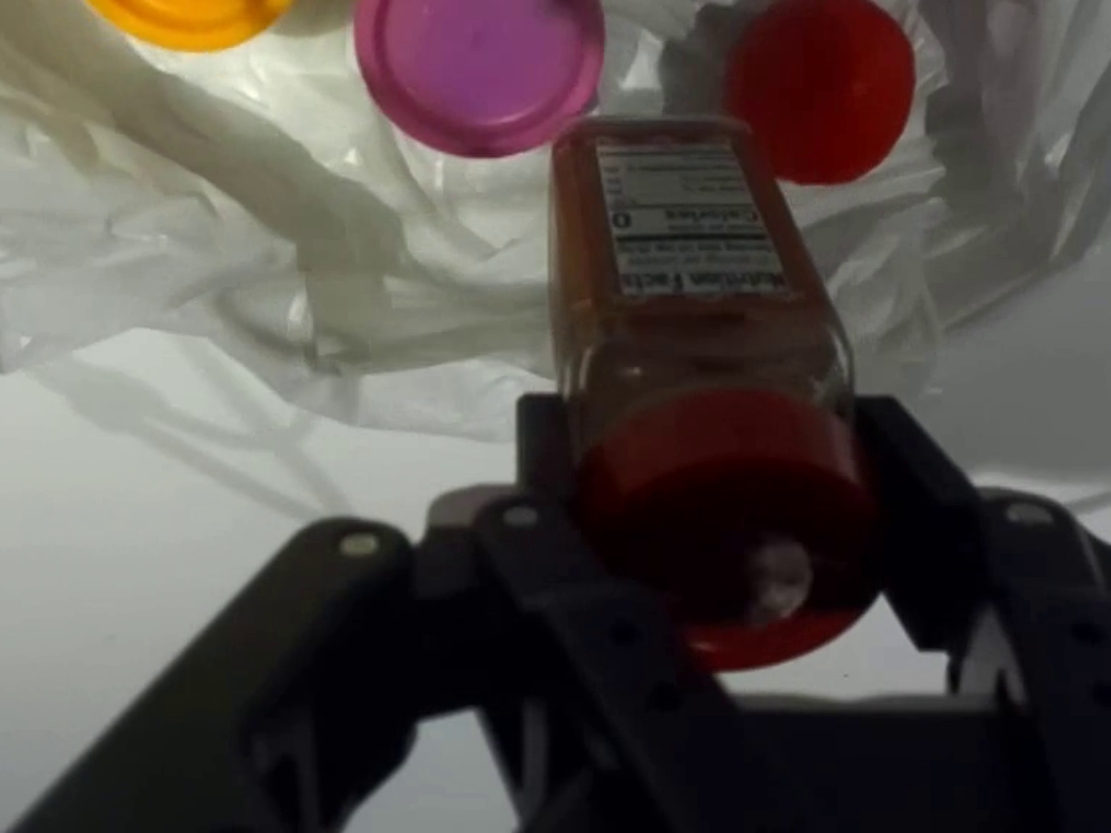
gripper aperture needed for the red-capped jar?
Approximately 0.041 m.
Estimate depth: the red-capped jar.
Approximately 0.156 m.
